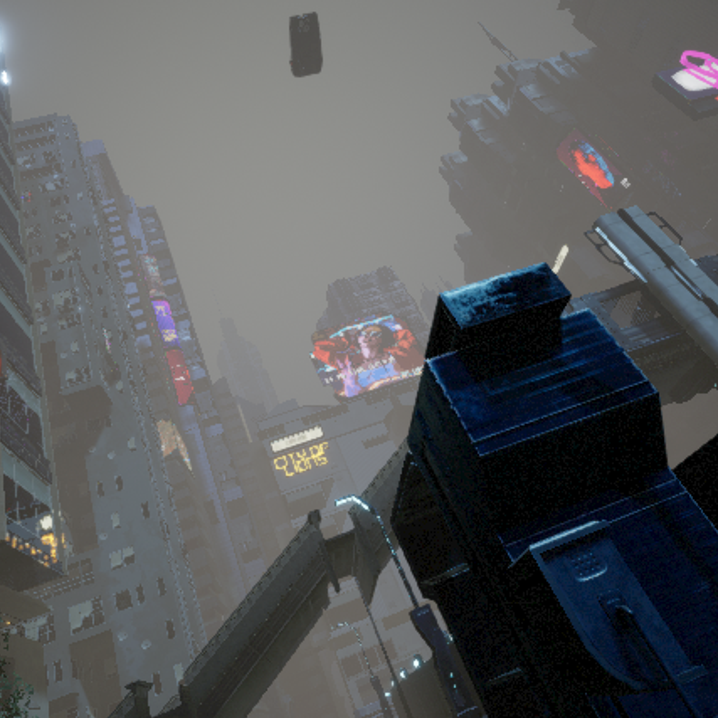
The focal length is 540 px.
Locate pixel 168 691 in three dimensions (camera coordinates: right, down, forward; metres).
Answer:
(-12.21, 21.49, 31.75)

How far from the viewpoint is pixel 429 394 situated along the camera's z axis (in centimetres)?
505

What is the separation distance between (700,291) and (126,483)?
38.2 m

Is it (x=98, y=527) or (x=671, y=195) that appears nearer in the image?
(x=98, y=527)

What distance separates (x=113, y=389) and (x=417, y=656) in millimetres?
34928

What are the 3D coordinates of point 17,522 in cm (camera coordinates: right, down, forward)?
(-1554, 751, 2287)

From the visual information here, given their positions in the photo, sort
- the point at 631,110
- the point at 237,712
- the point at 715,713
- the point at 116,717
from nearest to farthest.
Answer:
the point at 715,713
the point at 116,717
the point at 237,712
the point at 631,110

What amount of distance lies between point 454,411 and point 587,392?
1.18 m

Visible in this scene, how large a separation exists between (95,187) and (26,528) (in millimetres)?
58680

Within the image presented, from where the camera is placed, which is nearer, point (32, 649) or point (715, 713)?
point (715, 713)

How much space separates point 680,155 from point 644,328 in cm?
6368

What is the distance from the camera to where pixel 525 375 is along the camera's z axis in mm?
4872

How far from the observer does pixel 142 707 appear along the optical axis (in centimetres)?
1399

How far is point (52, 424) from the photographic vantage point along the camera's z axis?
1691 inches

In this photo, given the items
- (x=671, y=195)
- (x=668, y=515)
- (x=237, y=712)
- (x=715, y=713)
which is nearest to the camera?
(x=715, y=713)

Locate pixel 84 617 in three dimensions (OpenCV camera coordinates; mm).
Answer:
(-18915, 17973, 34254)

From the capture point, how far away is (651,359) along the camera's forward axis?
2206 centimetres

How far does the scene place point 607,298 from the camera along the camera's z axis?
23.8m

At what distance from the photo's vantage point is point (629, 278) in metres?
82.8

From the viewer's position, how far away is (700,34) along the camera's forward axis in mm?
65629

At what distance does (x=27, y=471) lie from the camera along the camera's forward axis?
2589cm

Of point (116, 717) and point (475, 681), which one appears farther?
point (116, 717)

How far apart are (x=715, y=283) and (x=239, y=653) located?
78.6ft
